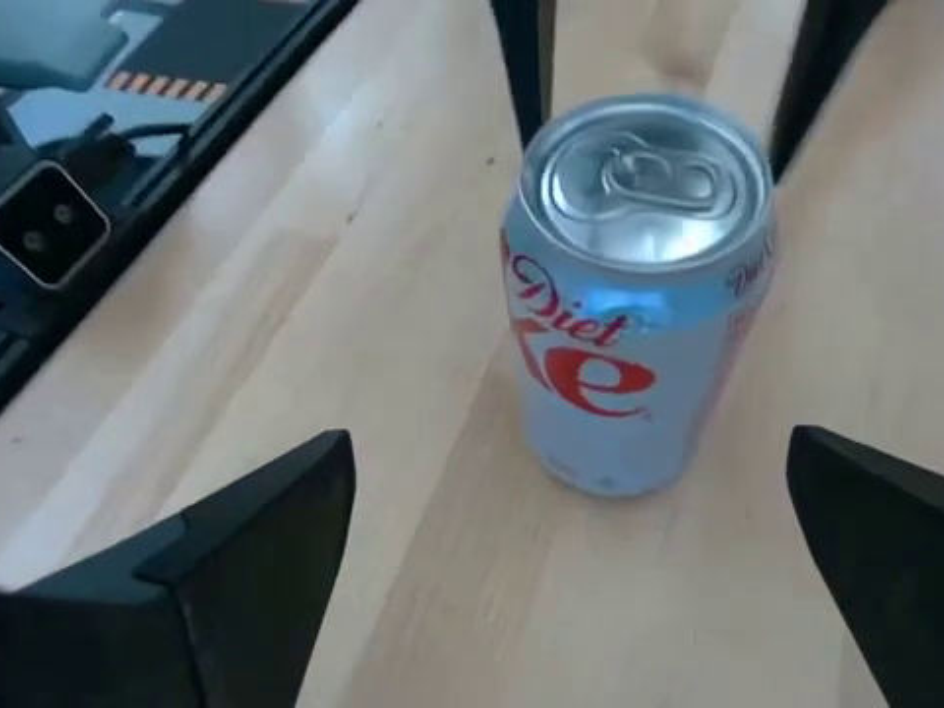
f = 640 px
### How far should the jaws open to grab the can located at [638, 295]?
Around 0.06 m.

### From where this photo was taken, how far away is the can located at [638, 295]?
Around 0.13 m.

